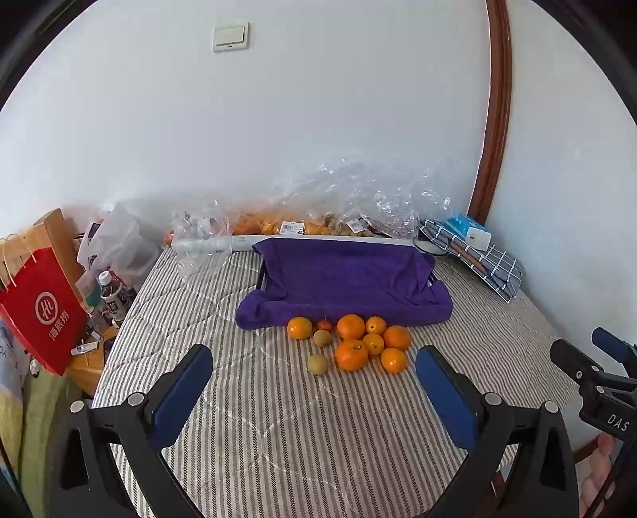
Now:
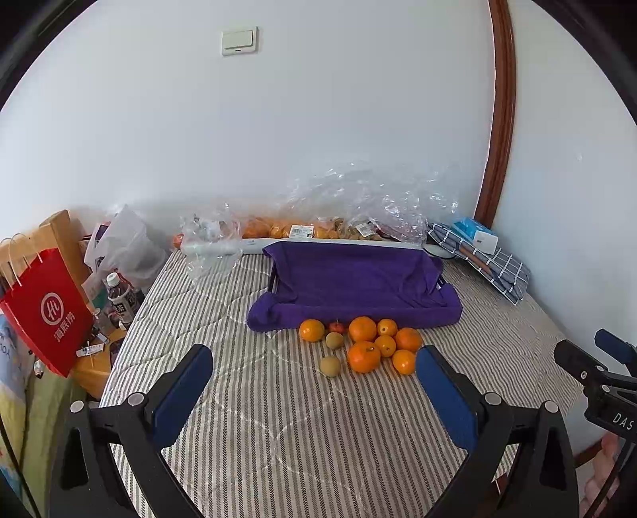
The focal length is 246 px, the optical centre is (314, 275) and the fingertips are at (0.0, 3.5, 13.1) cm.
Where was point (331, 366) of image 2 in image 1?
[319, 364]
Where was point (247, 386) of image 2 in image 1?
[235, 384]
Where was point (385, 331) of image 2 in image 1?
[373, 329]
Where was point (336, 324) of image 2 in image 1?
[324, 322]
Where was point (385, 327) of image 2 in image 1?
[373, 325]
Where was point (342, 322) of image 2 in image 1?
[330, 319]
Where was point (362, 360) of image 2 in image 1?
[349, 357]
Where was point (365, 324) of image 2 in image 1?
[353, 321]
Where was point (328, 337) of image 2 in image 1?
[316, 335]
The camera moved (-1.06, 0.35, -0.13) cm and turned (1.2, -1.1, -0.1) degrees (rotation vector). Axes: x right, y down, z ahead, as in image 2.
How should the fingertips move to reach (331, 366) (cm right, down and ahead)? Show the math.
Same point in image 1: (319, 364)
Lens distortion: small
Without the rotation = (319, 364) rotated by (-1.2, 1.1, 0.1) degrees = (324, 370)
Disparity in x = 324 - 331 = -7 px, too small to triangulate
Estimated depth: about 29.0 cm
Right of the camera: about 2.2 cm
Down from the camera: about 11.2 cm
Offset = (right, down, depth) - fingertips = (2.2, 11.2, 29.0) - (0.0, 3.5, 13.1) = (2.2, 7.7, 15.9) cm
Between the fingers? no
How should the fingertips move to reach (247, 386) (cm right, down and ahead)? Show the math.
Same point in image 1: (235, 384)
Lens distortion: too large to triangulate
Estimated depth: about 27.6 cm
Right of the camera: about -8.3 cm
Down from the camera: about 13.7 cm
Offset = (right, down, depth) - fingertips = (-8.3, 13.7, 27.6) - (0.0, 3.5, 13.1) = (-8.3, 10.2, 14.5) cm
Between the fingers? no
